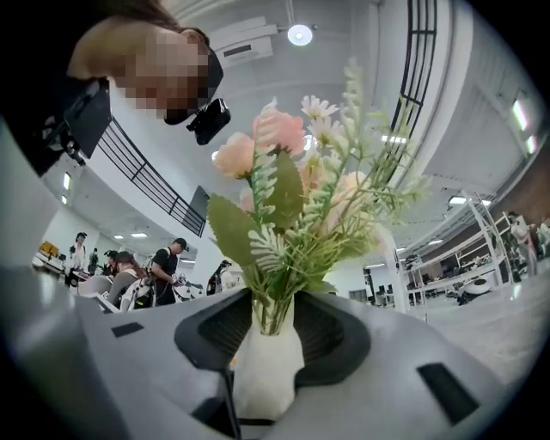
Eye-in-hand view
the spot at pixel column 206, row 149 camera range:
458 cm
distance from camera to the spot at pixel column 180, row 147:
375 cm
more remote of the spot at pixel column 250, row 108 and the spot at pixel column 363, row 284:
the spot at pixel column 363, row 284
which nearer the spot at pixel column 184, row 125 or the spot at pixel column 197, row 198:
the spot at pixel column 184, row 125
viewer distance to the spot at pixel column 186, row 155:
403 cm
